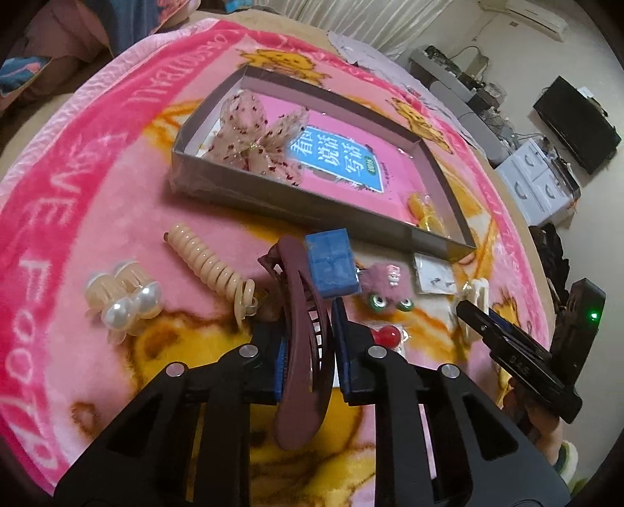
Is the sheer spotted bow at (259, 140) located more distant from the camera compared to the blue block at (332, 265)? Reply YES or NO. YES
i need the depth for the grey cardboard box at (242, 195) Its depth is about 15.8 centimetres.
Say which is nearer to the lens: the point at (212, 74) or the point at (149, 110). The point at (149, 110) is in front.
Quick sanity check: the point at (269, 99) more than 62 centimetres out from the camera? Reply YES or NO. NO
quick q: the point at (422, 302) under 38 centimetres from the cam? Reply YES or NO. YES
Need the farther of the point at (121, 204) and the point at (460, 255) from the camera. The point at (460, 255) is the farther one.
Range to the point at (173, 318)? Roughly 11.5 centimetres.
Tell me how far it is between the grey cardboard box at (242, 195) and the blue block at (332, 265). It comes to 7.7 centimetres.
